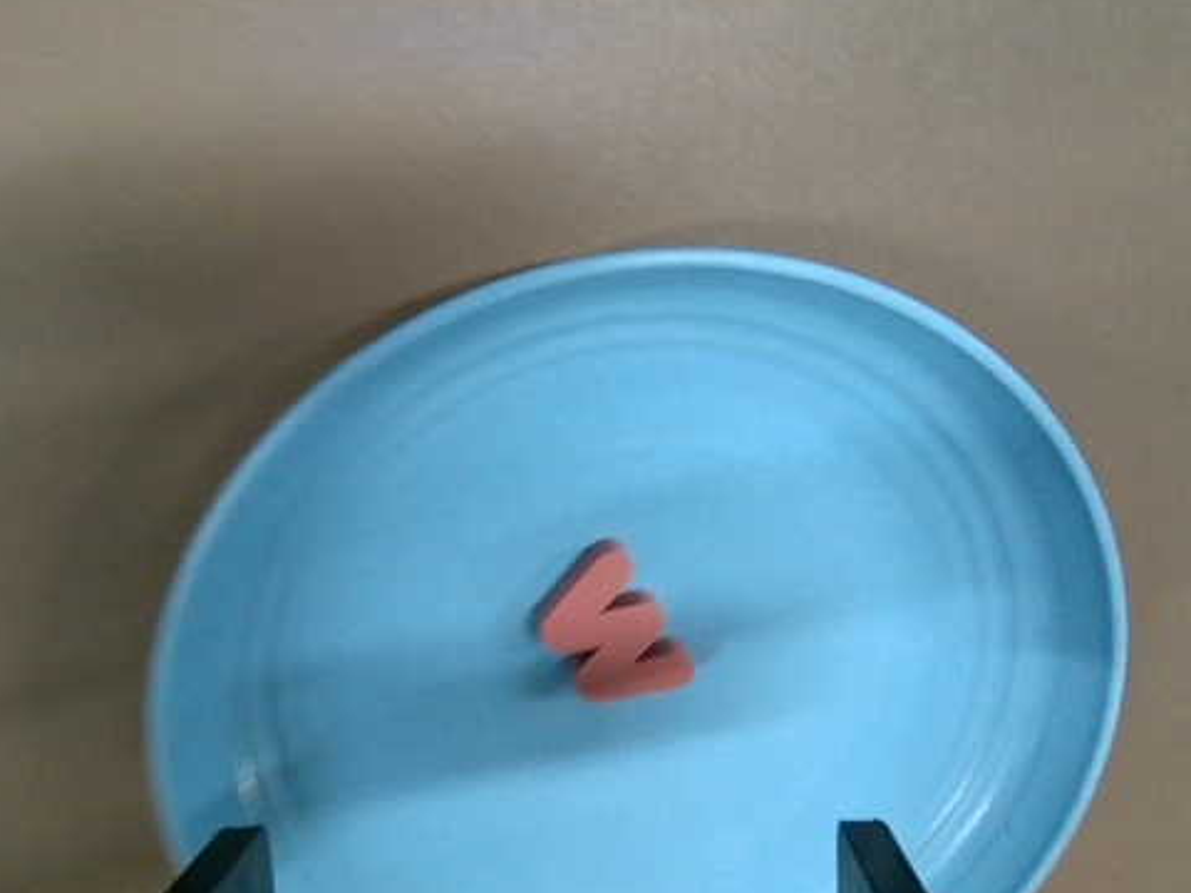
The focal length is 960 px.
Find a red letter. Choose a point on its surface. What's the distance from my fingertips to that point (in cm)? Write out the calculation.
Where the fingertips would meet: at (557, 837), depth ≈ 16.4 cm
Red letter: at (616, 623), depth ≈ 19.8 cm
Ahead = object depth - fingertip depth = 19.8 - 16.4 = 3.4 cm
Right of the fingertips ≈ 1.0 cm
Down from the fingertips ≈ -3.2 cm
Straight-line distance = sqrt(ahead^2 + right^2 + down^2) = sqrt(3.4^2 + 1.0^2 + (-3.2)^2) = 4.8 cm
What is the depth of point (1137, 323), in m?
0.204
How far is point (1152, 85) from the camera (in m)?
0.188
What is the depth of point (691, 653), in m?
0.212
